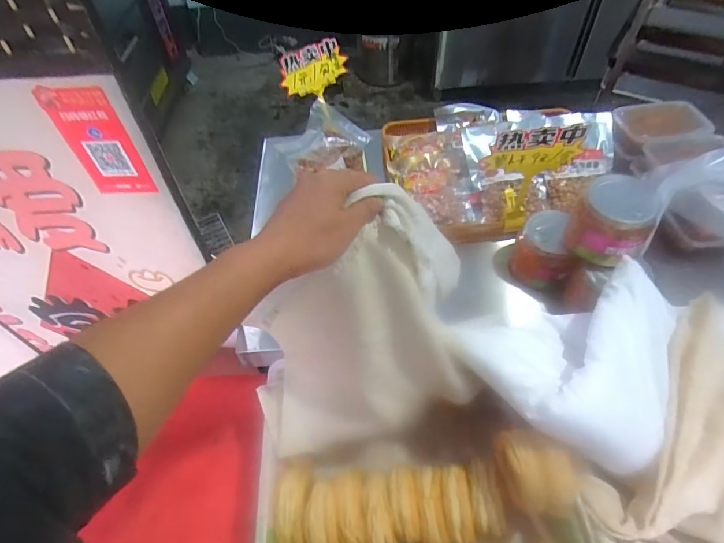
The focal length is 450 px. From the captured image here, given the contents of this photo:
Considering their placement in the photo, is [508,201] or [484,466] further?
[508,201]

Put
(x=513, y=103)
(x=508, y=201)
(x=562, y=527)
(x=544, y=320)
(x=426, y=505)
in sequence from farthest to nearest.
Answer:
(x=513, y=103)
(x=508, y=201)
(x=544, y=320)
(x=426, y=505)
(x=562, y=527)

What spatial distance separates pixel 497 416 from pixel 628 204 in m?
0.379

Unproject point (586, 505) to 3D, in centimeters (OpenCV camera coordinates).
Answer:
(27.5, 28.7, 55.1)

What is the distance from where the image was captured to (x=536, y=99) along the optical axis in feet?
5.257

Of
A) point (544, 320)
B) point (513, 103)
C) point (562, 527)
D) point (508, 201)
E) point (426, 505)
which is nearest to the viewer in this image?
point (562, 527)

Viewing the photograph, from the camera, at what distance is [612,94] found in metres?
1.467

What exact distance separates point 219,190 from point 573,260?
1.951m

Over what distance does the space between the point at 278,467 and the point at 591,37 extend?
155.8cm

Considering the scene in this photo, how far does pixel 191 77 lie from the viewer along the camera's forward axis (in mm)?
2535

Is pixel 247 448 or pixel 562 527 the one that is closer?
pixel 562 527

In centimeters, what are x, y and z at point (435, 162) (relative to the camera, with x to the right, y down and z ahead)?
(15.7, -23.2, 95.0)

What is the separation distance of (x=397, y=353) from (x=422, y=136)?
62.5 cm

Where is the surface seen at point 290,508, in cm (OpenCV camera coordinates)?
(-9.5, 31.4, 59.0)

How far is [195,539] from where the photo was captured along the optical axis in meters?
0.677

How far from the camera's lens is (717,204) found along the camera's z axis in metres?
0.729

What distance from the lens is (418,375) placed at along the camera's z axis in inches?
22.60

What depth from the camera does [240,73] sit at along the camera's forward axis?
256.2cm

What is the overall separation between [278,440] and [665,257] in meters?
0.806

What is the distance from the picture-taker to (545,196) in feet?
2.973

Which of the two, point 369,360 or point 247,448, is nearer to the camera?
point 369,360

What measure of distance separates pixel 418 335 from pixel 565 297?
1.282ft

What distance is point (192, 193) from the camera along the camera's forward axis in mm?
2195
